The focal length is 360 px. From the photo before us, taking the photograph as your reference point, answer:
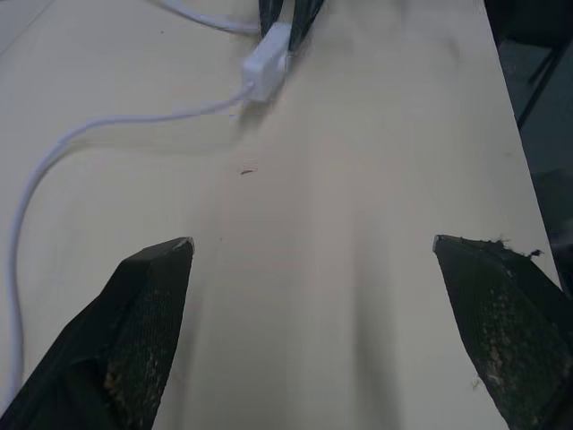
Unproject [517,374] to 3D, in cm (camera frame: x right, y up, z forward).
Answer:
(4.5, -3.1, 6.8)

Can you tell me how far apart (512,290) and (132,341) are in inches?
2.90

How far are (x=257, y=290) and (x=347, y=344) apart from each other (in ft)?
0.16

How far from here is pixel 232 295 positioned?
0.17 metres

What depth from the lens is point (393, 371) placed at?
0.487ft

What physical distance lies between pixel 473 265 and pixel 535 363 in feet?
0.08

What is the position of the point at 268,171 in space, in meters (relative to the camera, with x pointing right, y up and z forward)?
(-0.011, 0.027, 0.209)

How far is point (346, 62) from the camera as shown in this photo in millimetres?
262

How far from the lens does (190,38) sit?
0.28 meters

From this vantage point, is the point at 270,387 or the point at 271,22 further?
the point at 271,22

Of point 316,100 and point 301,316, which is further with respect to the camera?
point 316,100

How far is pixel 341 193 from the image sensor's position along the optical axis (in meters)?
0.20

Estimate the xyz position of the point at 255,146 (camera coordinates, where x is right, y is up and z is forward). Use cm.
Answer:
(-1.9, 4.3, 21.9)

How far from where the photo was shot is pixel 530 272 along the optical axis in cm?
7.1

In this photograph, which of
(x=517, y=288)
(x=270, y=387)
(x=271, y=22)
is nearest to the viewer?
(x=517, y=288)

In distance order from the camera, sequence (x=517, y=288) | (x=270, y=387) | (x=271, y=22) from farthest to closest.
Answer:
(x=271, y=22), (x=270, y=387), (x=517, y=288)

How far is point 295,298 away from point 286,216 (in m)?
0.05

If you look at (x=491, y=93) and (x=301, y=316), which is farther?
(x=491, y=93)

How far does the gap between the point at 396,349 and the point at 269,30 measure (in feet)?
0.64

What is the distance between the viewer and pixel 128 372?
2.47 inches

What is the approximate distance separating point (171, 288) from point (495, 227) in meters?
0.17

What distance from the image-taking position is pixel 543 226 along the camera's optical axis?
0.19 metres

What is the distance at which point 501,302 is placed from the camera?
7.2 centimetres
